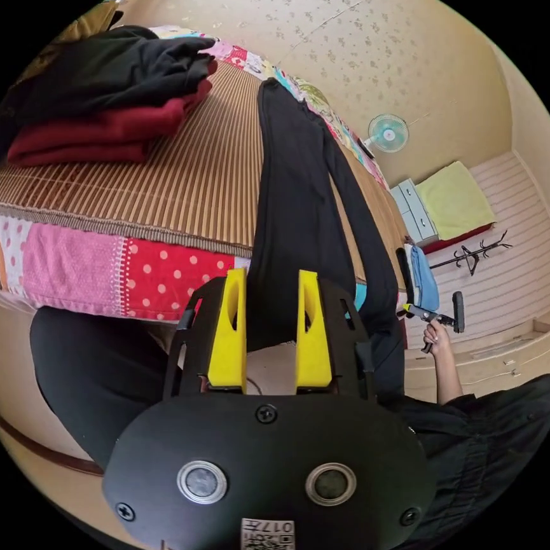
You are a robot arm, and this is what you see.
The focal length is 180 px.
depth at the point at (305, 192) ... 37.7 cm
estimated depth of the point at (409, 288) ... 81.6 cm
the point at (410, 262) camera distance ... 81.2 cm
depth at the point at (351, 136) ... 129.4 cm
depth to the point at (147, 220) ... 16.7 cm
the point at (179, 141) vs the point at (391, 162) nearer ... the point at (179, 141)
